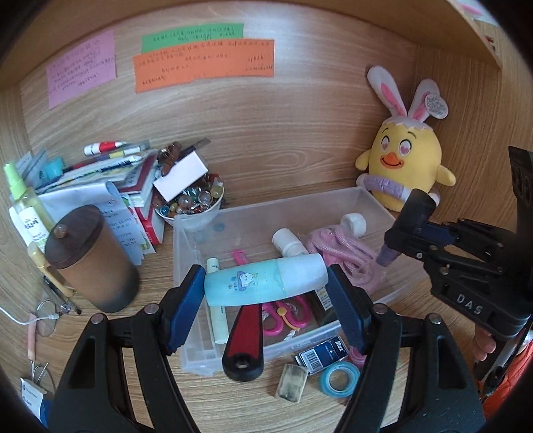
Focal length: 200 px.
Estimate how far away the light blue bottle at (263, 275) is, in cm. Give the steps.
Real size ≈ 2.3 cm
Edges: (261, 261), (269, 302)
Size in pixels = sqrt((269 - 261)^2 + (302 - 261)^2) = 42 px
Depth = focal length * real size / size in pixels = 200 * 2.3 / 42 = 11.0 cm
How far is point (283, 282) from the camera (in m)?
0.105
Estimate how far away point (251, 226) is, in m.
0.255
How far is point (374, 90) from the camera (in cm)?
30.3
